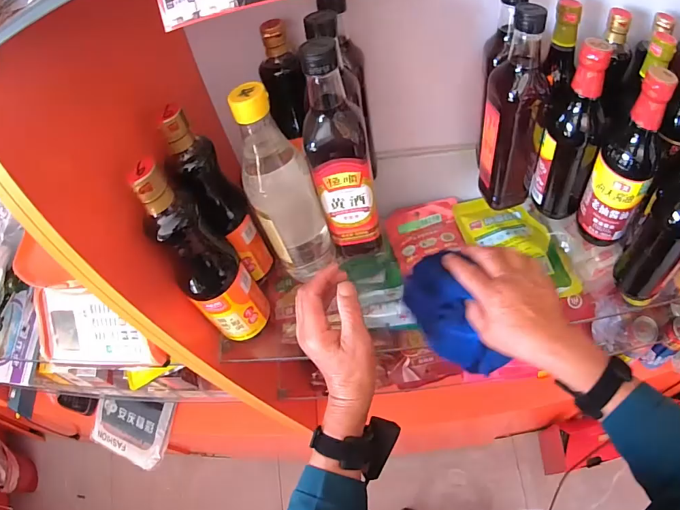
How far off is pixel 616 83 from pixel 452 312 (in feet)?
1.094

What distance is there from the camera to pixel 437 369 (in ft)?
2.466

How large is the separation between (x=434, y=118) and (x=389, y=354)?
0.434 m

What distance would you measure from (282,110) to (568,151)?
1.086 ft

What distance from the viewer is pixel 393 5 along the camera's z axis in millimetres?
423

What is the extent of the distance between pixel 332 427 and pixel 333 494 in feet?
0.226

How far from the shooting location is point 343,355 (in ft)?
1.242

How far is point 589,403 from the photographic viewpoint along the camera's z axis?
30.6 cm

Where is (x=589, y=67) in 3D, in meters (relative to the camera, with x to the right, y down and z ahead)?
(0.228, -0.180, 0.315)

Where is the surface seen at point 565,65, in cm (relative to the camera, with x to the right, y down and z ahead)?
(24.8, -22.1, 39.2)

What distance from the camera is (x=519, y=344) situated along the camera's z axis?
0.353 meters

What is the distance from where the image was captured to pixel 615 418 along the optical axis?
294mm

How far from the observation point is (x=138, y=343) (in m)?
0.450

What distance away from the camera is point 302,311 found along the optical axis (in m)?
0.396

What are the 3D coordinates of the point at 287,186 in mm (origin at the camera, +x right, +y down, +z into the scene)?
(-51, -63, 393)

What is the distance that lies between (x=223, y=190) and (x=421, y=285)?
0.753 ft

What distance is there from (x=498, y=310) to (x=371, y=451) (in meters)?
0.208

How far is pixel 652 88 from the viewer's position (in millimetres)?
267
